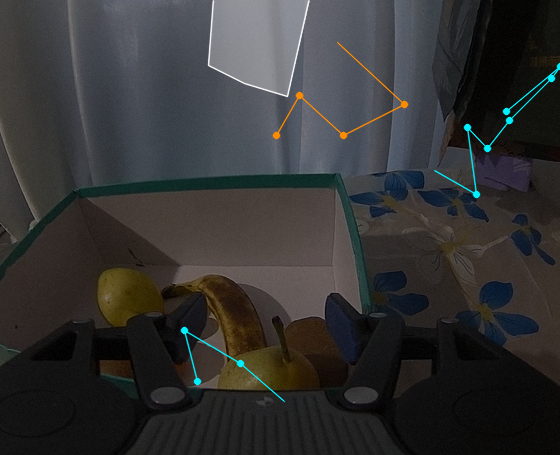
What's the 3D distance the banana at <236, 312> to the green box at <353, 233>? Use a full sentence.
A string stretched from the banana at <236, 312> to the green box at <353, 233> would measure 0.116 m.
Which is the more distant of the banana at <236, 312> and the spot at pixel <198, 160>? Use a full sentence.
Of the banana at <236, 312> and the spot at pixel <198, 160>, the one sitting further away is the spot at pixel <198, 160>.
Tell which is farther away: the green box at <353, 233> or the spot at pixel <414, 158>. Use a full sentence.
Given the green box at <353, 233> and the spot at pixel <414, 158>, the farther one from the lens is the spot at pixel <414, 158>.
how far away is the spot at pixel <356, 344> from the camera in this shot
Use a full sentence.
Relative to the camera, the spot at pixel <356, 344> sits at a depth of 0.093 m.
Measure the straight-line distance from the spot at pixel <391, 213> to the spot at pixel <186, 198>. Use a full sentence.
The real-world distance between the spot at pixel <391, 213> and the spot at pixel <186, 198> is approximately 0.264 m.
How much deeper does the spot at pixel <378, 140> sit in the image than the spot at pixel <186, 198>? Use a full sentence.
The front-to-back separation from the spot at pixel <186, 198> back to the spot at pixel <378, 140> is 0.206 m.
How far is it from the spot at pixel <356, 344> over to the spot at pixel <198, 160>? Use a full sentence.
The segment joining the spot at pixel <356, 344> and the spot at pixel <198, 160> has a length of 0.472 m.
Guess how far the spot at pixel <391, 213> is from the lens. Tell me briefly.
The spot at pixel <391, 213> sits 0.422 m from the camera.
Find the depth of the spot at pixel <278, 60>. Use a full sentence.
The distance from the camera to the spot at pixel <278, 60> is 0.438 m.
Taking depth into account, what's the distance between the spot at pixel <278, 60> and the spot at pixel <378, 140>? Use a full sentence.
The real-world distance between the spot at pixel <278, 60> and the spot at pixel <378, 140> is approximately 0.210 m.
